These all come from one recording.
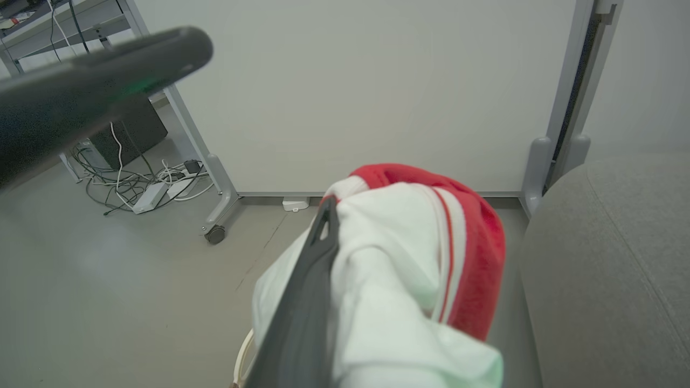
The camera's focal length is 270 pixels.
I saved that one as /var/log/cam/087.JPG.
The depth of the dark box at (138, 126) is 71 inches.
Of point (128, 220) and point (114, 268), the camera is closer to point (114, 268).
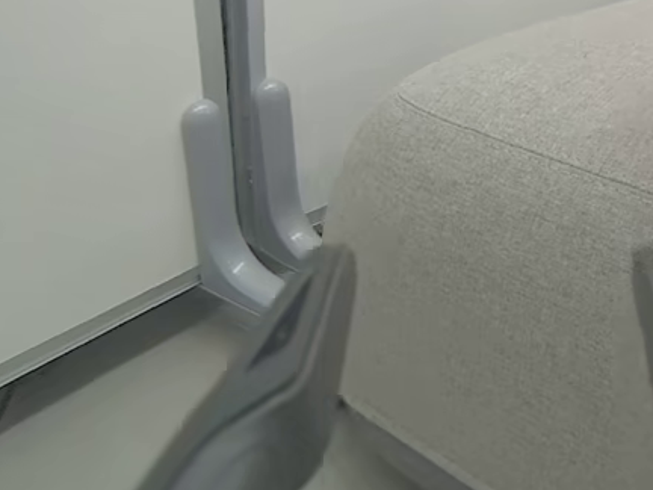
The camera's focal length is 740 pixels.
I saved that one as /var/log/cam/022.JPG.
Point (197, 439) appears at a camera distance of 3 inches.
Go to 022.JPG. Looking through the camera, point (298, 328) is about 4 inches away.
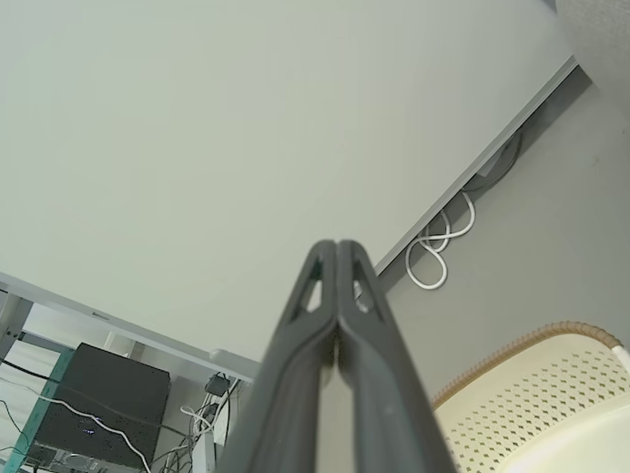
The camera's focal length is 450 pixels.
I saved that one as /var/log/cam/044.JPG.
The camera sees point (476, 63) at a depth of 27 inches.
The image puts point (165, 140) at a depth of 29 inches.
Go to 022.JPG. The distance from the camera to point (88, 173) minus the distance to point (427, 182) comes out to 9 inches.
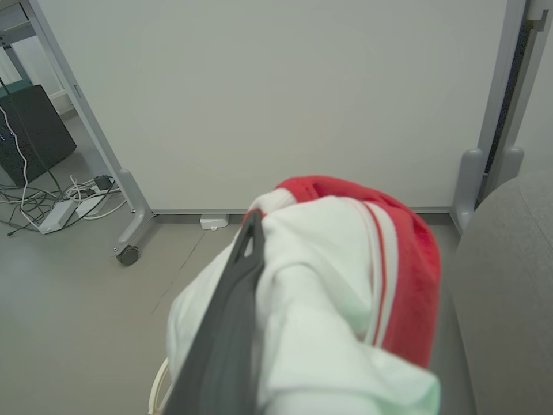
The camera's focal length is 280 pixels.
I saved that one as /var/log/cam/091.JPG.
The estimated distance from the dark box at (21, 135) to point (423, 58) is 81 inches.
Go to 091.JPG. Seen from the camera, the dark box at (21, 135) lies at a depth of 61 inches.
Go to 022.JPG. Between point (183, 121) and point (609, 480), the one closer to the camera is point (609, 480).
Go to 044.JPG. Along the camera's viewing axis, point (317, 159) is 30 inches out.
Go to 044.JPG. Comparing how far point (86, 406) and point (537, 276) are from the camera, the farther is point (86, 406).
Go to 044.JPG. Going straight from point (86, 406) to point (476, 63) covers 80 inches.
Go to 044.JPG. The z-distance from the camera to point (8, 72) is 26 inches.
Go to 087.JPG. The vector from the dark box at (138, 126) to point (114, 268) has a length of 53 inches.
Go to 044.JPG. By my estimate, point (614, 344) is 14 inches from the camera.
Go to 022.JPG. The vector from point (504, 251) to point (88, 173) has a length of 15 inches.
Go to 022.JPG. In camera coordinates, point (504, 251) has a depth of 15 inches.
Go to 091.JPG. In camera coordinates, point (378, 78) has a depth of 23 inches.
